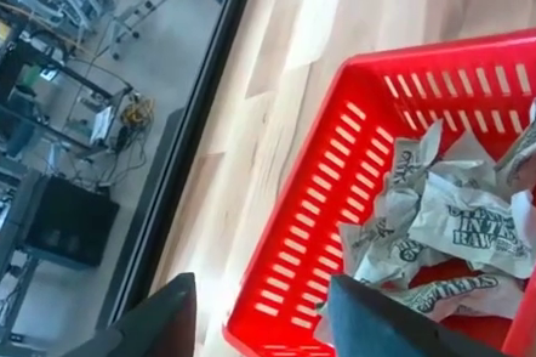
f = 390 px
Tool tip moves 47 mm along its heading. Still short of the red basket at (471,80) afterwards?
yes
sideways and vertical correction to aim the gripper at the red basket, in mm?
The offset is 90 mm right and 55 mm up.
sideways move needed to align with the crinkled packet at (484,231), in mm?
Probably 90 mm right.
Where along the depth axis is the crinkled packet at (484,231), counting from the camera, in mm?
Close to 152 mm.
